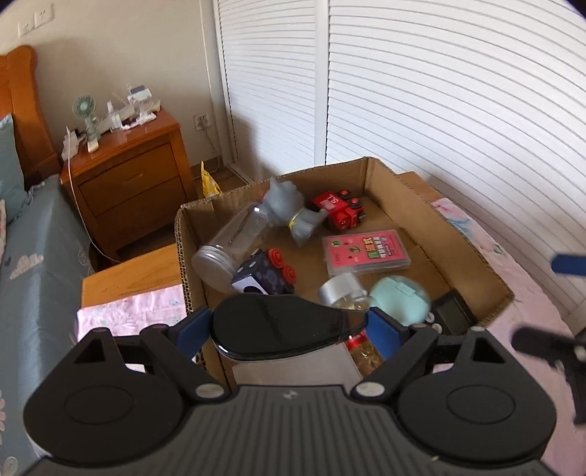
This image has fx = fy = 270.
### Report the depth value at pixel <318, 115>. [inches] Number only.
26.7

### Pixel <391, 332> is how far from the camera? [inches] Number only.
4.2

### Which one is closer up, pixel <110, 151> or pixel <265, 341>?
pixel <265, 341>

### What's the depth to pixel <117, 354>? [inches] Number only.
2.7

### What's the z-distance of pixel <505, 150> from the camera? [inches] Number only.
12.7

